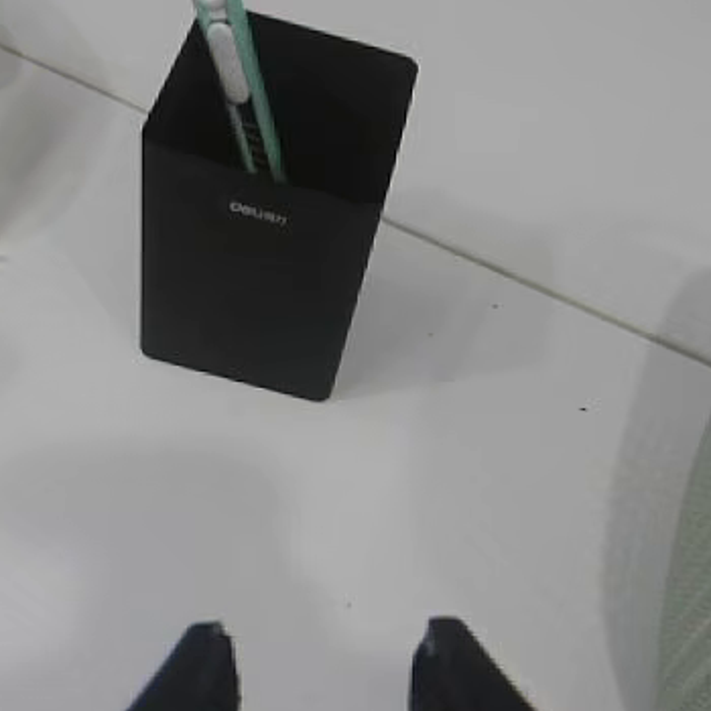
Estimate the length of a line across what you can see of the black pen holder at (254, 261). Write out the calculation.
Real span: about 7.0 cm
Edge pixels: (146, 170), (373, 231)
Apparent span = sqrt((373 - 146)^2 + (231 - 170)^2) = 235 px
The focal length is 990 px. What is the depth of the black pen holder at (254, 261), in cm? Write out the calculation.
Depth = focal length * real span / apparent span = 990 * 7.0 / 235 = 29.5 cm
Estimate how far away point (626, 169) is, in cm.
47.6
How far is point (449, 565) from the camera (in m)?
0.34
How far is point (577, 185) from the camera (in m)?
0.47
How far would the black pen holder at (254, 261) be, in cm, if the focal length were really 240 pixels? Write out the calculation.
Depth = focal length * real span / apparent span = 240 * 7.0 / 235 = 7.1 cm
